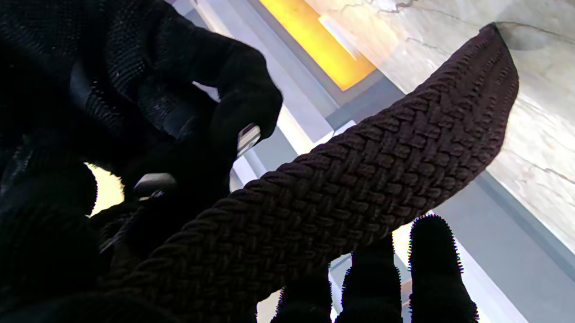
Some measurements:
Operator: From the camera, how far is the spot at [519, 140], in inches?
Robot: 9.9 inches.
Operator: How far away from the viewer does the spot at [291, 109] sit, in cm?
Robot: 52.2 centimetres.
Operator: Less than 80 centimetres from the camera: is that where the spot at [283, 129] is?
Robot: Yes.
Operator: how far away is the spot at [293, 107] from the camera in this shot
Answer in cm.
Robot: 52.2 centimetres.
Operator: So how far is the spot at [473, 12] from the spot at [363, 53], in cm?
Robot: 33.6 centimetres.
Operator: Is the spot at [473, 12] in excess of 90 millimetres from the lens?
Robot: Yes.
